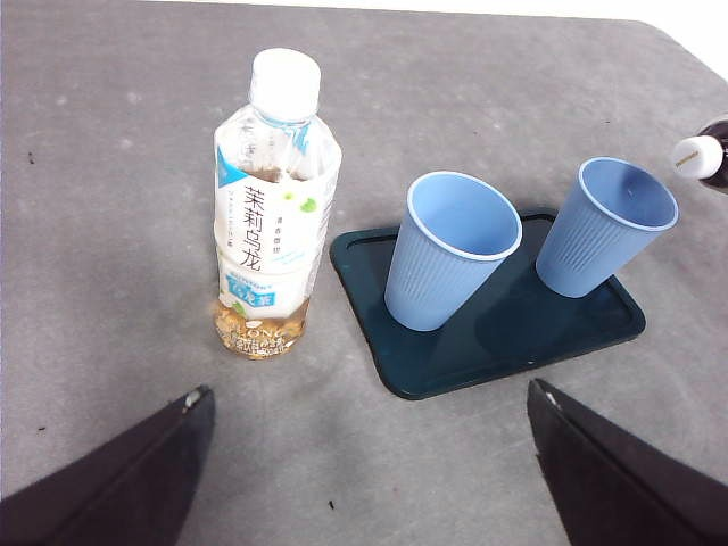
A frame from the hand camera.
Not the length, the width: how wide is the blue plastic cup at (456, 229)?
2.8 inches
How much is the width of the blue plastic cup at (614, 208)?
3.0 inches
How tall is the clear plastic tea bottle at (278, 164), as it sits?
8.2 inches
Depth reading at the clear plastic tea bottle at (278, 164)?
9.5 inches
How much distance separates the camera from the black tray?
17.3 inches
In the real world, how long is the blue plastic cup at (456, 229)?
4.6 inches
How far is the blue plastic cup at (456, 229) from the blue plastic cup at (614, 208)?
6.2 inches
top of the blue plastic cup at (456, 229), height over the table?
4.3 inches
